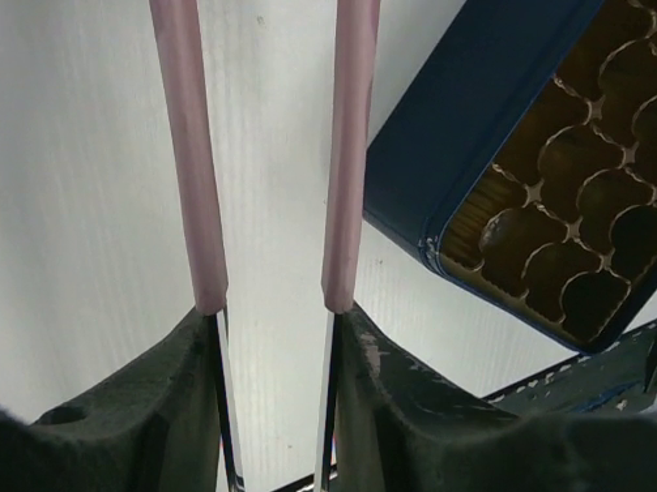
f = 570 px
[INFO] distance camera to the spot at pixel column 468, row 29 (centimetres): 23.9
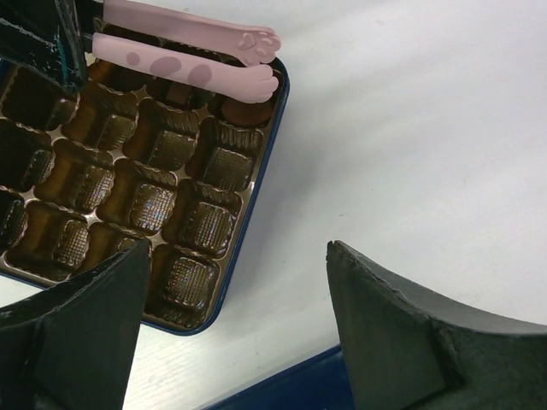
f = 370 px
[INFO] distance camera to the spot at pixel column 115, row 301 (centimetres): 10.5
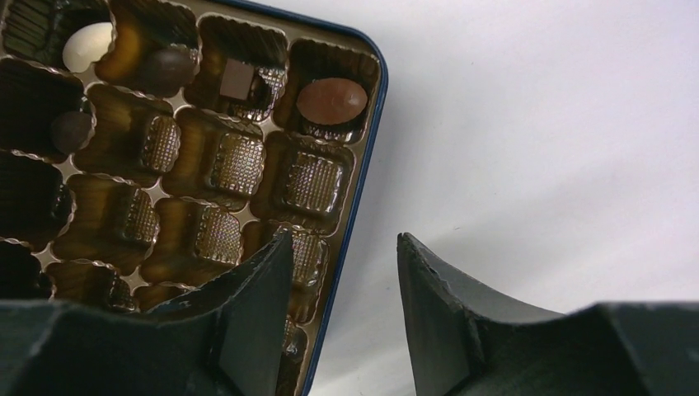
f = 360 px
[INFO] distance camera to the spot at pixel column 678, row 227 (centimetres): 21.2
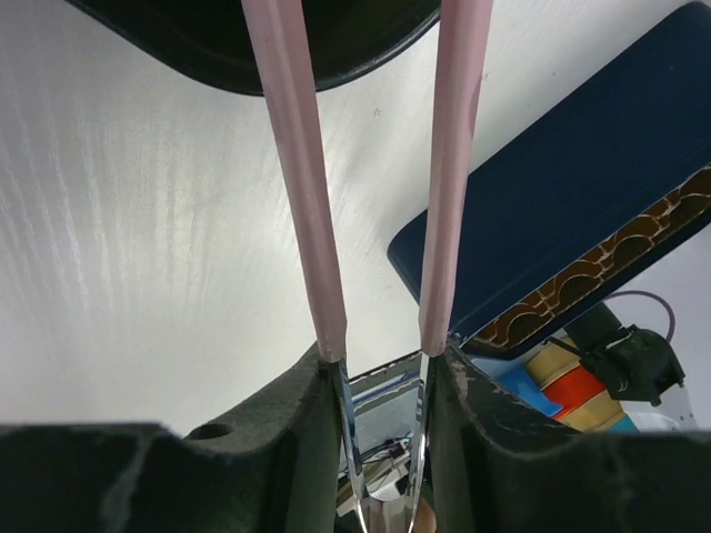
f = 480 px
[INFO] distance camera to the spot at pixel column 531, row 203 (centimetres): 20.1
